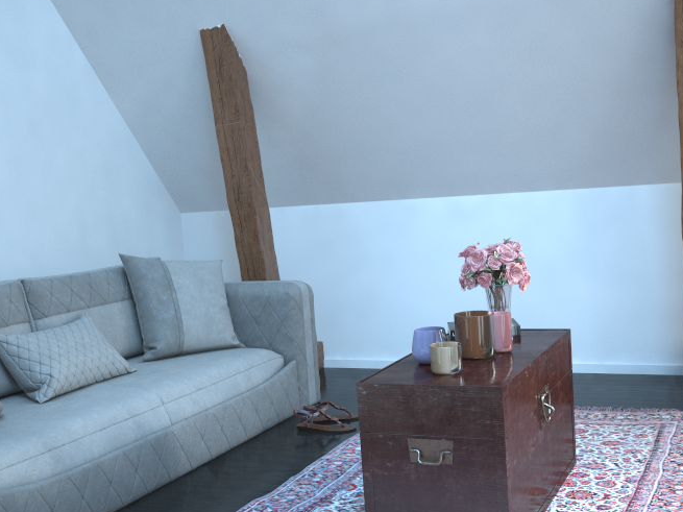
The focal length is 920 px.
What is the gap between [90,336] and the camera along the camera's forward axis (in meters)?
3.68

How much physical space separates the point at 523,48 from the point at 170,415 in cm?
224

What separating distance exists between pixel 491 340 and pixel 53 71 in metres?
2.98

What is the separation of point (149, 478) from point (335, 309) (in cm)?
223

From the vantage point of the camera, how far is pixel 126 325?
412cm

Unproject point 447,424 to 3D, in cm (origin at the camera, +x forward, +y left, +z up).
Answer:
(251, -29, -46)

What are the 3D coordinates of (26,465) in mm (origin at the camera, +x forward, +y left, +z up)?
(2811, 962, -640)

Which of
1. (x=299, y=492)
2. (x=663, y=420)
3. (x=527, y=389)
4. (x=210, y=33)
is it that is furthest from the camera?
(x=210, y=33)

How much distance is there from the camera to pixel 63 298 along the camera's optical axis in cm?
384

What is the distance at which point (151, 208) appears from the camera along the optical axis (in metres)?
5.47

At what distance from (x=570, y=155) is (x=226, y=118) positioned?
5.66 ft

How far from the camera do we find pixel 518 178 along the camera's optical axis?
15.6ft

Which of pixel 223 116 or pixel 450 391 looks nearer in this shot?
pixel 450 391

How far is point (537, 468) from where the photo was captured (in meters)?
2.76

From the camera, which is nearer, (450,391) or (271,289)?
(450,391)

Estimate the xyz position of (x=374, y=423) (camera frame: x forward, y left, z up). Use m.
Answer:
(2.60, -0.09, -0.47)

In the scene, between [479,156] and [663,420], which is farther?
[479,156]

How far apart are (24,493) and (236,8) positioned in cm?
261

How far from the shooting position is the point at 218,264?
4.41 metres

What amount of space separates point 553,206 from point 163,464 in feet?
8.07

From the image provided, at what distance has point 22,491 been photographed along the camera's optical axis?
273cm

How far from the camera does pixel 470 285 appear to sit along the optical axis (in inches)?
121

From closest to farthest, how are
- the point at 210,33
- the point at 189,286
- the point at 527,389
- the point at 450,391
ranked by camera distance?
1. the point at 450,391
2. the point at 527,389
3. the point at 189,286
4. the point at 210,33
